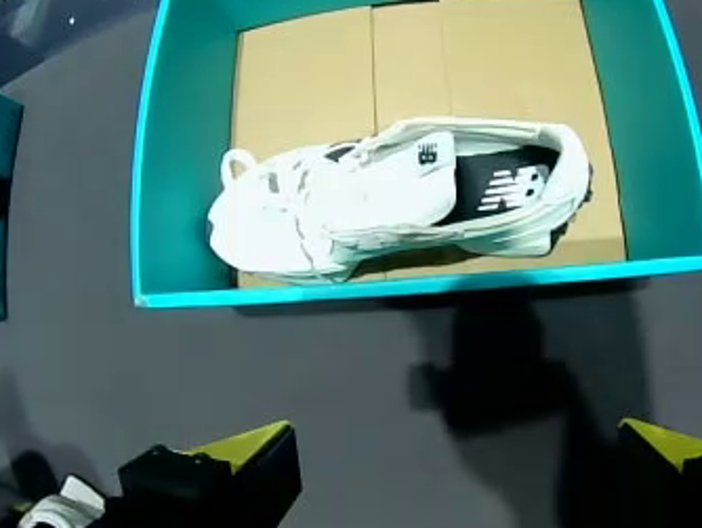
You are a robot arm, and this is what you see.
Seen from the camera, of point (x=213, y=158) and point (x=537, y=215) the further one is point (x=213, y=158).
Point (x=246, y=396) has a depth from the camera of 397 mm.
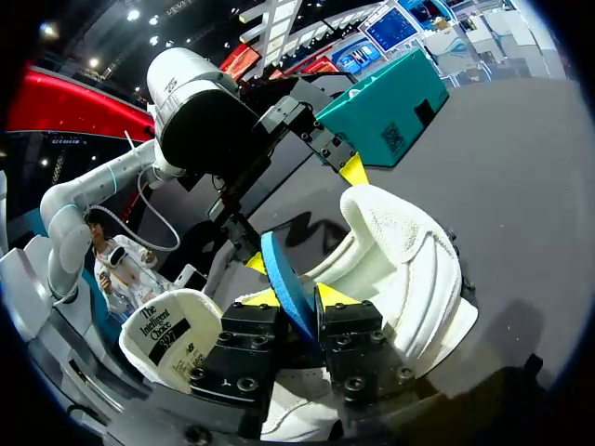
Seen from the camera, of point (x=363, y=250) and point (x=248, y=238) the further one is point (x=248, y=238).
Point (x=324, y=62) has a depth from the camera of 5098 mm.
